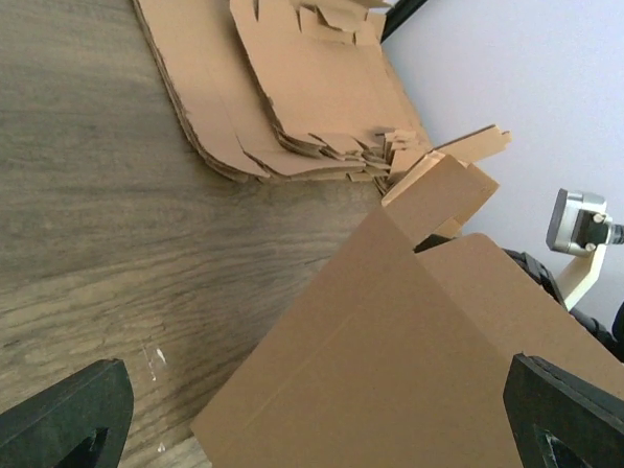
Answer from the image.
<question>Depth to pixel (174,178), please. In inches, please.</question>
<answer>Approximately 15.3 in</answer>
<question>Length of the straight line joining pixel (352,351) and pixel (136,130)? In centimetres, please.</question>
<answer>Approximately 30.6 cm</answer>
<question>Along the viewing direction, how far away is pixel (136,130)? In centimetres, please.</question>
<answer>Approximately 38.3 cm</answer>
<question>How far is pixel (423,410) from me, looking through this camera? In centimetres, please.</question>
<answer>Approximately 17.4 cm</answer>
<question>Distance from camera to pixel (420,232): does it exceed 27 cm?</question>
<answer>Nope</answer>
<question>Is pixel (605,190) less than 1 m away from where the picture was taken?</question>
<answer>Yep</answer>
